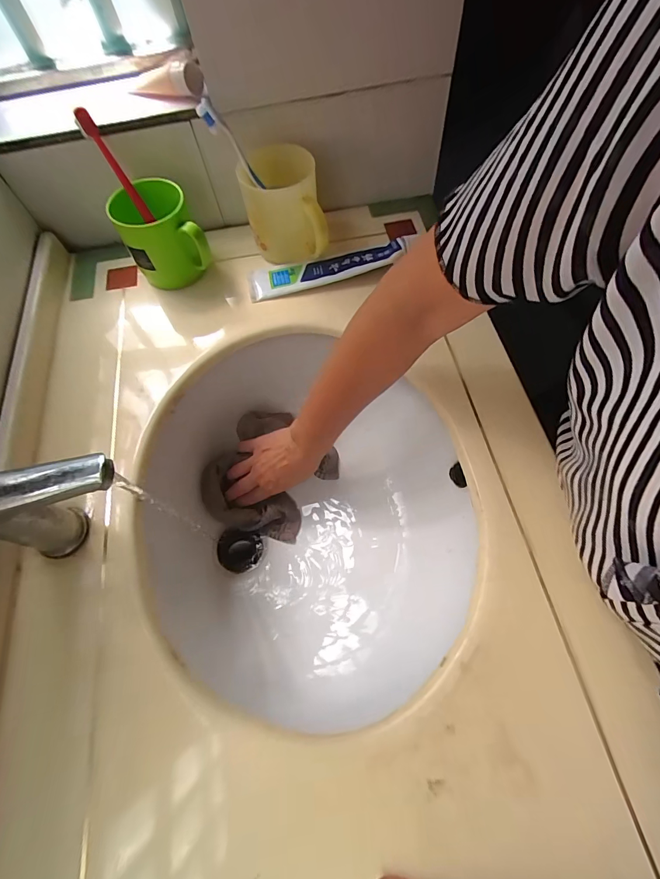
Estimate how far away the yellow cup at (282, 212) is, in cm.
47.8
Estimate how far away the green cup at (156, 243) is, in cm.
47.3
